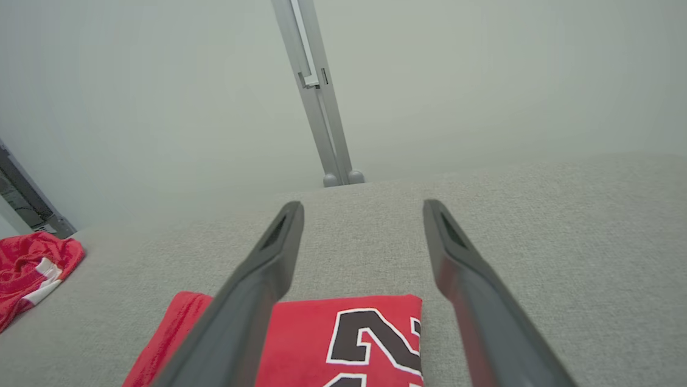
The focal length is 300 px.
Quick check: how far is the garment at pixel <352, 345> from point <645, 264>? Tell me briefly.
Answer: The 3D distance between the garment at pixel <352, 345> and point <645, 264> comes to 10.2 in.
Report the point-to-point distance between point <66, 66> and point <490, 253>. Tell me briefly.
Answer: Straight-line distance, point <66, 66> to point <490, 253>: 40.6 in.
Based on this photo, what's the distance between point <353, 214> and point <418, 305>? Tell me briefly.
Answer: The estimated distance from point <418, 305> to point <353, 214> is 6.9 in.
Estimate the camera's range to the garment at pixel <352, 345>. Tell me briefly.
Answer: In this image, the depth of the garment at pixel <352, 345> is roughly 8.2 in.
